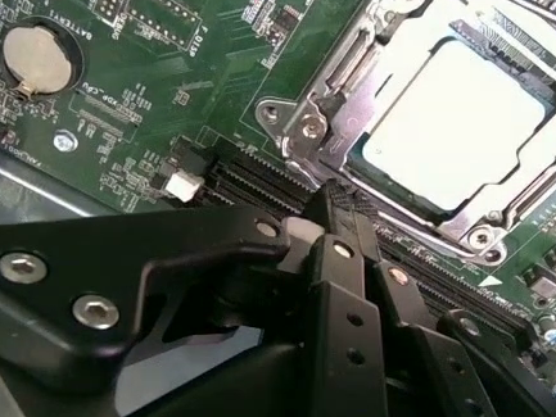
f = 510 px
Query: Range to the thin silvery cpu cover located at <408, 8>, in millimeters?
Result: 136 millimeters
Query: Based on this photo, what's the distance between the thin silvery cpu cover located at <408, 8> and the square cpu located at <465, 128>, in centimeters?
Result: 3.8 centimeters
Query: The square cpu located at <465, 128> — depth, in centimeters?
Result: 14.9 centimeters
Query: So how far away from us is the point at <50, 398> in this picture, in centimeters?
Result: 6.7 centimeters
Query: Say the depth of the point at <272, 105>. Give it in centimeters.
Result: 15.9 centimeters
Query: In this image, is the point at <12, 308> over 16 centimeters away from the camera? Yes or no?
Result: no
